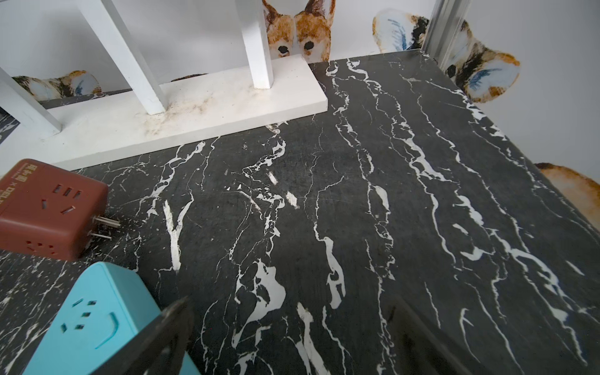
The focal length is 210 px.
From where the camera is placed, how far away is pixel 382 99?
0.987 ft

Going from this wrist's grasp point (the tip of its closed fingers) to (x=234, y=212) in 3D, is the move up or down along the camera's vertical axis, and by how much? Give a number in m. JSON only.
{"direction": "up", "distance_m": 0.030}

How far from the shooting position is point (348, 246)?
177 millimetres

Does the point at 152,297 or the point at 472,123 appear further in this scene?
the point at 472,123

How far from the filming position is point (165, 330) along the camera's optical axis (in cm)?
7.3

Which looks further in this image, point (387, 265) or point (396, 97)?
point (396, 97)

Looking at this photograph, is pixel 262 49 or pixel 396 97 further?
pixel 396 97

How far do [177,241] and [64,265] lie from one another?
0.108m

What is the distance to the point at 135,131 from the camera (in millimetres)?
290

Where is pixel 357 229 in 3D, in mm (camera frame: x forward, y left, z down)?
(186, -58, 33)

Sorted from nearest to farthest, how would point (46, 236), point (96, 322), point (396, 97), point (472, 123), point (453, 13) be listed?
point (96, 322)
point (46, 236)
point (472, 123)
point (396, 97)
point (453, 13)

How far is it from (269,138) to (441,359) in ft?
0.819

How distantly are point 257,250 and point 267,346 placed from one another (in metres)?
0.066

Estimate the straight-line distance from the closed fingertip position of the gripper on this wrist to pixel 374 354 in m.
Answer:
0.081

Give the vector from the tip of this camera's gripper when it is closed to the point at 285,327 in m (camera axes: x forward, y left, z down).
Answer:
(0.053, 0.005, 0.040)

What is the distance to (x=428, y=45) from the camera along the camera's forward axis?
390 mm

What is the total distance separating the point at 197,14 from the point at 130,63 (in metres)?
0.172

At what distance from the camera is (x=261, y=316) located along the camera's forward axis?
0.506ft

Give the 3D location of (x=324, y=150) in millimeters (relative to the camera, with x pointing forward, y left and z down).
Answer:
(251, -39, -44)

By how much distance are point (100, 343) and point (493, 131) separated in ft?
1.262

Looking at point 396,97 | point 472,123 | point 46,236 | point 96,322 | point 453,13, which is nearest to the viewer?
point 96,322

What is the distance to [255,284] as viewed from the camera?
0.168 meters

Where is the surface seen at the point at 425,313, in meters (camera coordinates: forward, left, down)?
(0.144, -0.092, 0.079)

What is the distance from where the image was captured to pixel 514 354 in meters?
0.128

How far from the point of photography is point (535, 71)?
24.9 cm

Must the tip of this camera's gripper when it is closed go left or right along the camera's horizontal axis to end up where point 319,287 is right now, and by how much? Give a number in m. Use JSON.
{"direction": "right", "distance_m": 0.021}

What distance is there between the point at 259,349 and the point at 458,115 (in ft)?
1.048
